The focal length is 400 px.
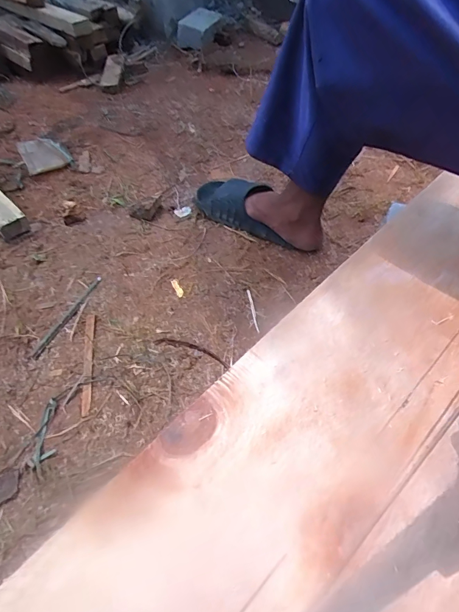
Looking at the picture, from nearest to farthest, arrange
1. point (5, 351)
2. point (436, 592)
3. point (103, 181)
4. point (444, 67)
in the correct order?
point (436, 592)
point (444, 67)
point (5, 351)
point (103, 181)

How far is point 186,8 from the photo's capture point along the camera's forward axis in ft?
5.059

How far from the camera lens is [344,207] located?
0.890 m

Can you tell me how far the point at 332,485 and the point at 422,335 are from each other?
19.2 centimetres

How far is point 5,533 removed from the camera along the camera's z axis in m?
0.519

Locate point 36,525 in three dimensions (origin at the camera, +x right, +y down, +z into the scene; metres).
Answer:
(-0.250, 0.285, 0.517)

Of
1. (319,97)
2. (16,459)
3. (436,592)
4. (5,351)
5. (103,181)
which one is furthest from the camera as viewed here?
(103,181)

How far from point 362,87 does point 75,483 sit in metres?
0.620

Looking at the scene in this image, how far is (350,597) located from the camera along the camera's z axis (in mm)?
293

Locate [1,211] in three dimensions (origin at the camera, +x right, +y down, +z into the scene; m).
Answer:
(-0.483, -0.201, 0.842)

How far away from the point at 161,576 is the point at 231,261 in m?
0.573

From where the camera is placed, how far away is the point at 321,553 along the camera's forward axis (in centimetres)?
31.1

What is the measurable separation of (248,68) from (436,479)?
1334 millimetres

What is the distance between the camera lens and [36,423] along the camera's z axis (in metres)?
0.609

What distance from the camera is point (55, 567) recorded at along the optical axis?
1.044 feet

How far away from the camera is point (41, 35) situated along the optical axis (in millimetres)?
1334

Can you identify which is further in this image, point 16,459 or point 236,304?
point 236,304

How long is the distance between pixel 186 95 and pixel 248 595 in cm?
127.1

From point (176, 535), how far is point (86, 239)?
2.263 ft

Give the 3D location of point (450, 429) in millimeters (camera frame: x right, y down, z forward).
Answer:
(203, 114, 365)

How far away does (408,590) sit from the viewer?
0.294 metres

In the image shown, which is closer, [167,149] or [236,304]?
[236,304]

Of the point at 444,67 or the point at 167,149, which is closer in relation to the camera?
the point at 444,67
